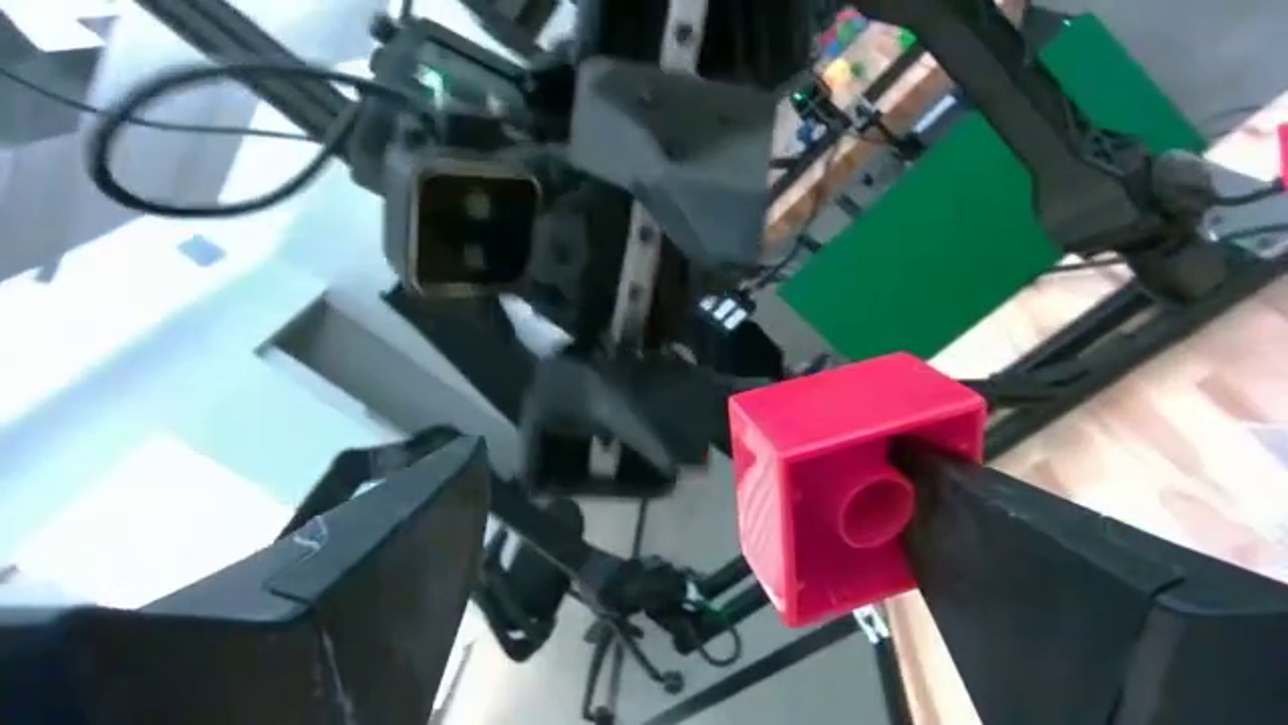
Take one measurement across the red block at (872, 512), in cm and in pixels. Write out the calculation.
Physical span ≈ 3.6 cm
Opposite edges: (837, 366), (893, 595)
Span in pixels = √((893 - 837)² + (595 - 366)²) = 236 px
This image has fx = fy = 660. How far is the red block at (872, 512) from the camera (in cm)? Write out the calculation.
Distance = focal length × physical span / span in pixels = 660 × 3.6 / 236 = 10.1 cm
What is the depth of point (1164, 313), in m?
0.53
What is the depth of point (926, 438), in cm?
9.6
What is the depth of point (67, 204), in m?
3.17
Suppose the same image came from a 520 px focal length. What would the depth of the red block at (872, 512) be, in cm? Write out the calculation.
Distance = focal length × physical span / span in pixels = 520 × 3.6 / 236 = 7.9 cm
